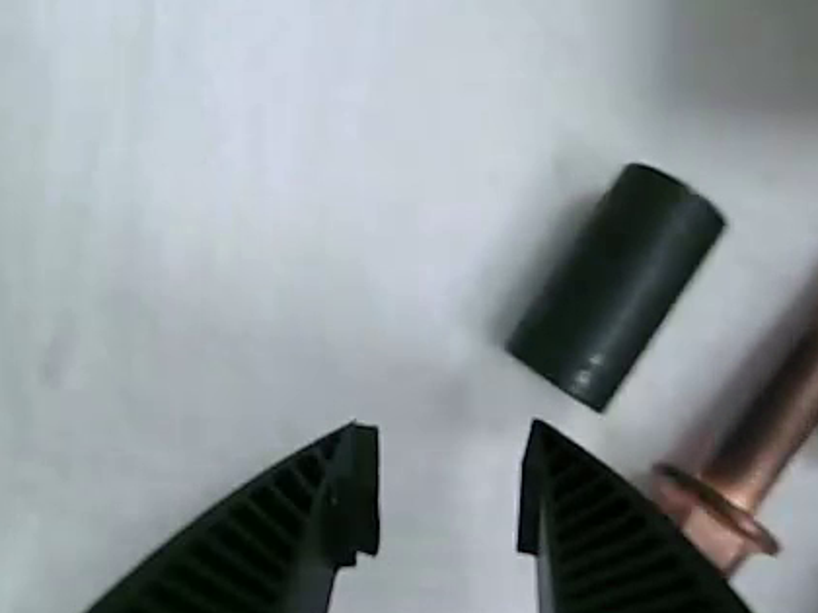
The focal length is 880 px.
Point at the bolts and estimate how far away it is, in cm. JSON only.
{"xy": [813, 370], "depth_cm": 13.2}
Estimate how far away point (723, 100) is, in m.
0.146
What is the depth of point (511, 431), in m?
0.144
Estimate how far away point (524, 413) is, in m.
0.144
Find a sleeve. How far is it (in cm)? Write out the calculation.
Pixel: (614, 285)
Endpoints: (549, 382), (682, 183)
Span in pixels = √((682 − 549)² + (382 − 183)²) = 239 px
True span ≈ 3.5 cm
Distance = focal length × true span / span in pixels = 880 × 3.5 / 239 = 12.9 cm
